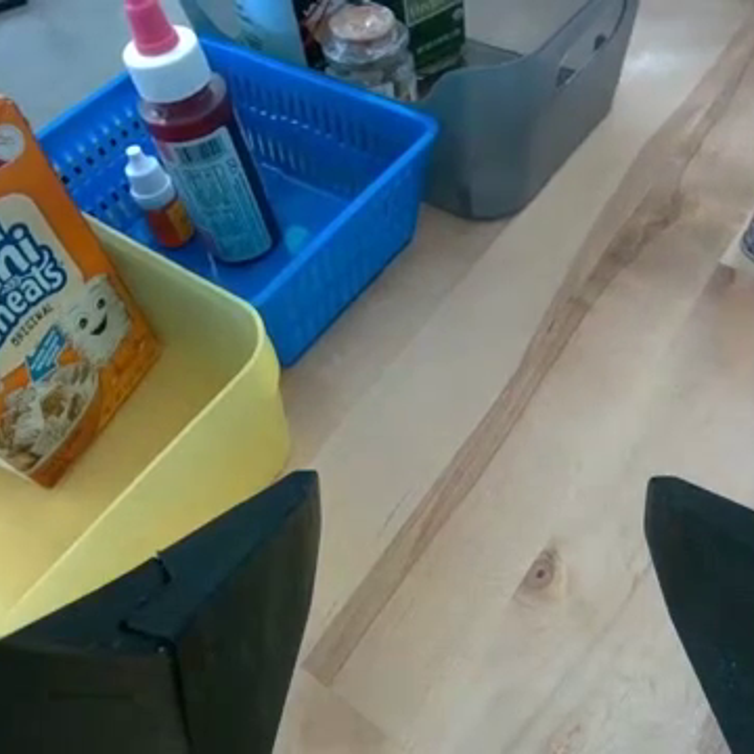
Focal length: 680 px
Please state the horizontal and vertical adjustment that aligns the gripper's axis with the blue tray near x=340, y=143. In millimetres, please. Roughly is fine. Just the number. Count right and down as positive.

[-47, -53]

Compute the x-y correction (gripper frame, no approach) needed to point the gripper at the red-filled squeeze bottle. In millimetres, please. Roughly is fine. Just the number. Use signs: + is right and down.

[-97, -64]

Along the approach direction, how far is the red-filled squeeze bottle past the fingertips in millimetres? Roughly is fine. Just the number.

169

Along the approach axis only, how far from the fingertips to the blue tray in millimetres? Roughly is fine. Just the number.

219

